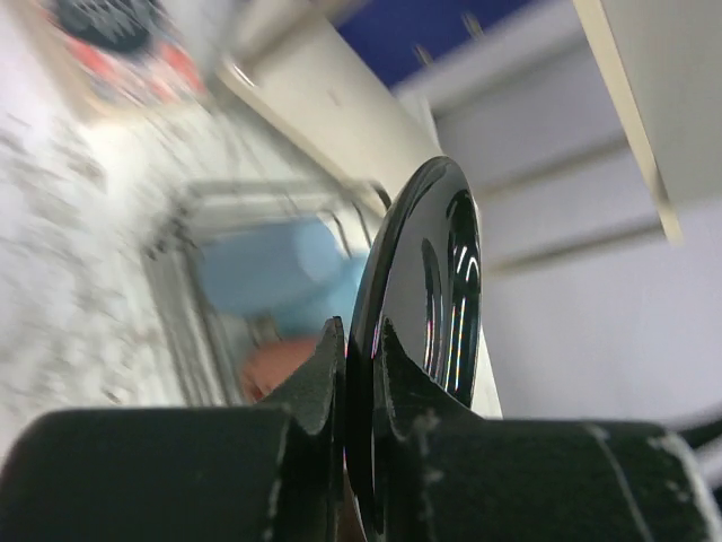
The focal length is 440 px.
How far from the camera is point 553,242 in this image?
803 mm

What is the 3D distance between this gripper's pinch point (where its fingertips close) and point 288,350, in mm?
236

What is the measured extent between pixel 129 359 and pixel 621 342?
731 millimetres

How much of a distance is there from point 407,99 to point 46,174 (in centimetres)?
63.4

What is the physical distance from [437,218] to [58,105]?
0.327 m

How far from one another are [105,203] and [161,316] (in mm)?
102

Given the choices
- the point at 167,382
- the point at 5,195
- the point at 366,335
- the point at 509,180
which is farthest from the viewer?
the point at 509,180

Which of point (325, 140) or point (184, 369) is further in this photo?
point (325, 140)

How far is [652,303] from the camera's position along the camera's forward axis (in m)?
0.709

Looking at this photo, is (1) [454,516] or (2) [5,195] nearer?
(1) [454,516]

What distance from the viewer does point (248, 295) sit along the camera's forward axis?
0.365 metres

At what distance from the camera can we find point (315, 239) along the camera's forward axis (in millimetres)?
347

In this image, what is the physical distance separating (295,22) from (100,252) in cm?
24.9

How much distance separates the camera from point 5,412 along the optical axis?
0.277 meters

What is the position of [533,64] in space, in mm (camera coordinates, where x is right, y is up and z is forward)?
(313, 394, 831)

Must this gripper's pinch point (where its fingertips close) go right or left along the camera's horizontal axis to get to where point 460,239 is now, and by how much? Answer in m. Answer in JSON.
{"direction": "right", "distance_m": 0.050}

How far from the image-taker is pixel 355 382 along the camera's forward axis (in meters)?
0.091

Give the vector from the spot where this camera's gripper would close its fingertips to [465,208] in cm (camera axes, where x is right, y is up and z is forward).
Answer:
(5.1, 5.1, 7.5)

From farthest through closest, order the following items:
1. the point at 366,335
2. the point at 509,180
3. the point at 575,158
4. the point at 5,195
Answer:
the point at 509,180 > the point at 575,158 > the point at 5,195 > the point at 366,335

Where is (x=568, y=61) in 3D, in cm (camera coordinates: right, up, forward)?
(36.5, 38.5, 79.8)

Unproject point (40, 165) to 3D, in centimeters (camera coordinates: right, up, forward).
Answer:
(-24.4, 8.0, 32.5)

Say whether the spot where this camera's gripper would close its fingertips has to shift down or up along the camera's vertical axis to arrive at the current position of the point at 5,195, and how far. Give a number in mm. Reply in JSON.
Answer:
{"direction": "up", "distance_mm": 72}

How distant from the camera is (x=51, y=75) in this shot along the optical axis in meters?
0.345

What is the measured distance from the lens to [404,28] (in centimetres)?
58.0

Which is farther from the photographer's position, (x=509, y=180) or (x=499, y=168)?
(x=499, y=168)

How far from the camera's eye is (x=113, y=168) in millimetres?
367

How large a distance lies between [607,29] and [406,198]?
1.021ft
